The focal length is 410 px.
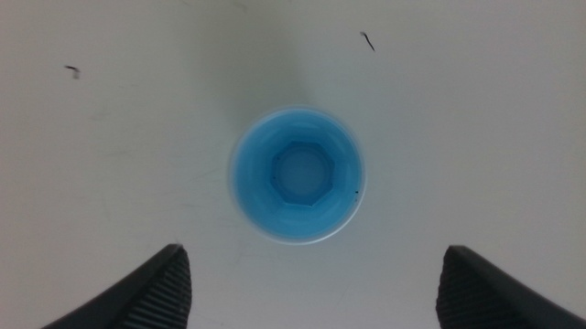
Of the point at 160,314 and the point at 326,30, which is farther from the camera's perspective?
the point at 326,30

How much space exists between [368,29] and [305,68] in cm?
5.3

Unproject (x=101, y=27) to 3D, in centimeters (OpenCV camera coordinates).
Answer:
(-14.3, -10.1, 31.0)

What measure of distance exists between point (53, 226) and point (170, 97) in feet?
0.425

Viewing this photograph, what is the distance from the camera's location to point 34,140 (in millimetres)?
311

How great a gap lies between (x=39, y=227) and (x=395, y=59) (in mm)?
289

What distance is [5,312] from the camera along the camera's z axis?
1.016 feet

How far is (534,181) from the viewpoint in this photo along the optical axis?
11.46 inches

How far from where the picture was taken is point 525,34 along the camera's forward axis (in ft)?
0.964

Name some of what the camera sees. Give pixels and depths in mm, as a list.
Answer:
- cup (297, 175): 300 mm

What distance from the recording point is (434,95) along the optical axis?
0.973 feet

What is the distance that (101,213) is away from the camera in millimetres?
308

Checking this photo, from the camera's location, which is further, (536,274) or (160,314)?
(536,274)

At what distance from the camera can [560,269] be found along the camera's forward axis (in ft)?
0.944

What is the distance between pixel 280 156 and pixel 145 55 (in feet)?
0.413

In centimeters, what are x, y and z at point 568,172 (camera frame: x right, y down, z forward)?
(19.1, 0.6, 29.0)

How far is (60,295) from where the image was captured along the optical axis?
308 millimetres

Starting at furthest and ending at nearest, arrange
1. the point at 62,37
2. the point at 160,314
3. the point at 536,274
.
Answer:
the point at 62,37 > the point at 536,274 > the point at 160,314
